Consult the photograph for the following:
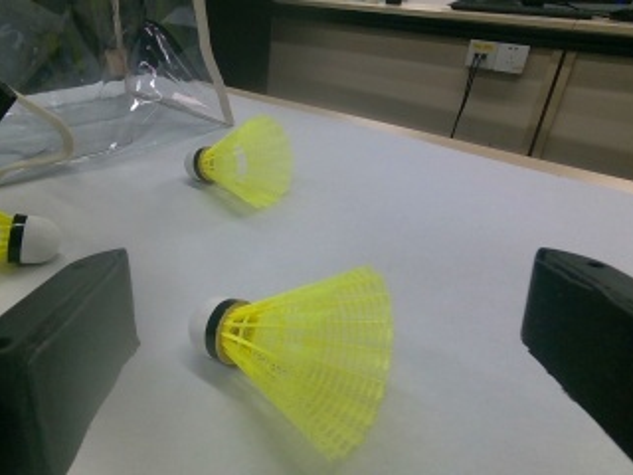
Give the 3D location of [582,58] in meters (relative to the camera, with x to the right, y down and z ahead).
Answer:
(0.761, -0.514, 1.271)

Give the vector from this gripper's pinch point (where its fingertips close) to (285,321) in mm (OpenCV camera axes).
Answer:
(-13, 23, 39)

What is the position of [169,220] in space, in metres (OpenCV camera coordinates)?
(-0.099, -0.011, 0.284)

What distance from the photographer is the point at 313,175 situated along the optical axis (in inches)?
14.28

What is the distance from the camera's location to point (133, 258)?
0.244m

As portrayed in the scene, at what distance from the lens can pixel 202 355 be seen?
7.33 inches

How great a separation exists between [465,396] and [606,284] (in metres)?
0.122

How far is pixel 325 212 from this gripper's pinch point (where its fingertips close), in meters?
0.196

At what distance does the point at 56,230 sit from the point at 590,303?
0.819 ft

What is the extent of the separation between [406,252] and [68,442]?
0.759 feet

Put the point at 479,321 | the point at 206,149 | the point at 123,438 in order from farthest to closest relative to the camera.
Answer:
the point at 206,149, the point at 479,321, the point at 123,438

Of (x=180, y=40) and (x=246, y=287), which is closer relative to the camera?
(x=246, y=287)

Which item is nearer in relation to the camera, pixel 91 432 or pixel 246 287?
pixel 91 432

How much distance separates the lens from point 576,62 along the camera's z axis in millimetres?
1283

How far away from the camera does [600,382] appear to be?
0.237 feet

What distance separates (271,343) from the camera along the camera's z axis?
151mm

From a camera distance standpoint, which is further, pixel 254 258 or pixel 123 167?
pixel 123 167

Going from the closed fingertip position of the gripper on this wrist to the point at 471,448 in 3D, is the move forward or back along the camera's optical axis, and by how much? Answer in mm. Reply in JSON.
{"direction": "forward", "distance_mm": 47}

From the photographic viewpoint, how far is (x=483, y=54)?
4.589ft

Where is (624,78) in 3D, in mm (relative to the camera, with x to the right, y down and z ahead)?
(852, -443, 1239)

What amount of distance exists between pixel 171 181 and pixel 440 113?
139.6 cm

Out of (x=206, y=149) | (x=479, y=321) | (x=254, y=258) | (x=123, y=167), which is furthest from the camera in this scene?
(x=123, y=167)

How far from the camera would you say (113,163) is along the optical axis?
14.09 inches

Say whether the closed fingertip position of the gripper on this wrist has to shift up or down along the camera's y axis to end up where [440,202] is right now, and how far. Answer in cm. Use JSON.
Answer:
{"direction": "up", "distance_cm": 3.3}

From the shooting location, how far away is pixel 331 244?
0.272 m

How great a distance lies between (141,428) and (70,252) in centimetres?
13.7

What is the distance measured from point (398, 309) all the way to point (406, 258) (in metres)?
0.050
